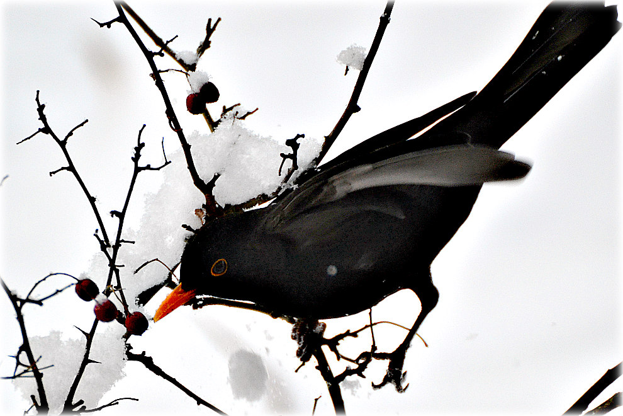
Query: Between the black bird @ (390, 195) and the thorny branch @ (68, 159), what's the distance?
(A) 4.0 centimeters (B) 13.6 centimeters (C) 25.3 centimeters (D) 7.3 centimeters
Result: (B)
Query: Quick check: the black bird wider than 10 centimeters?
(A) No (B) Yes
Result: (A)
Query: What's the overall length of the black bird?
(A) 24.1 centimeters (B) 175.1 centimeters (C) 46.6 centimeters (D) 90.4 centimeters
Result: (A)
